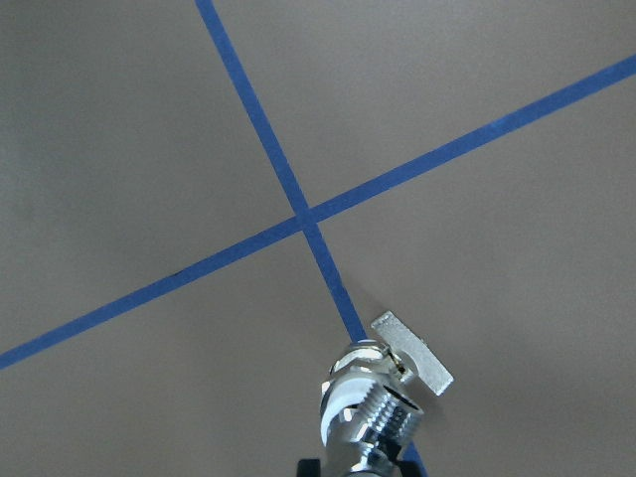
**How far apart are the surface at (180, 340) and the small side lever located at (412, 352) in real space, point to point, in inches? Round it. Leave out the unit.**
6

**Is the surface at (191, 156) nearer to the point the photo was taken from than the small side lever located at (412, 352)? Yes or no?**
no

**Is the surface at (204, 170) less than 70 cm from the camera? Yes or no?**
yes

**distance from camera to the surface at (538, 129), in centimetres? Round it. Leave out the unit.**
27

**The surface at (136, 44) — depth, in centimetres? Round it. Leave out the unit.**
31

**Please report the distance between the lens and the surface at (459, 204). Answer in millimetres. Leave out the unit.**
275

